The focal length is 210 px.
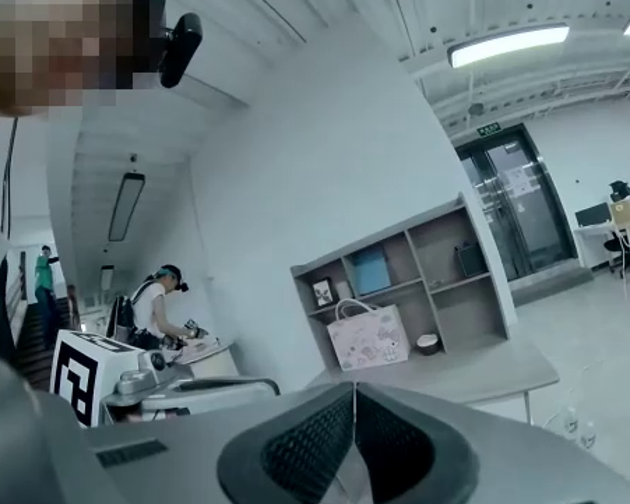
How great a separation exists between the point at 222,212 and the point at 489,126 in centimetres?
329.9

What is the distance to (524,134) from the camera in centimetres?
211.6

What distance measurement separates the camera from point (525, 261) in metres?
2.14

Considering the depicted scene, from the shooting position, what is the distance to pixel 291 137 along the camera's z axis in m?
1.28

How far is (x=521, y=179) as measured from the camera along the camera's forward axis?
2.19m

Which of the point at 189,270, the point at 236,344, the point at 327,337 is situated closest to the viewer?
the point at 327,337

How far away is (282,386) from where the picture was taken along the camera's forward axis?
1.34 meters

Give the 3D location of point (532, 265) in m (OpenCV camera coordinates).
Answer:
(3.157, 0.093, 2.075)

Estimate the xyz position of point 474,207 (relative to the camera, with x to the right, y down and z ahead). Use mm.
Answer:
(648, -210, 719)

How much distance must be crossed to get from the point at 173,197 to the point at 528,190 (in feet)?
15.48

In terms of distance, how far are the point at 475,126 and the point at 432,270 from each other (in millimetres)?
2841

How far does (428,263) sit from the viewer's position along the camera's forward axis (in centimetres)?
84.0

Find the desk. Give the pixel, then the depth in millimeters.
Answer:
(474, 376), 462 millimeters

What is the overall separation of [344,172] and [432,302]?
767mm

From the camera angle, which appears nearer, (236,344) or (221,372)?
(221,372)

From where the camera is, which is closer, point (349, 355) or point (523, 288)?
point (349, 355)

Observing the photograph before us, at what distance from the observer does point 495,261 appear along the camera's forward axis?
2.174ft

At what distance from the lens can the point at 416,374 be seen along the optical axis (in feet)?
2.08
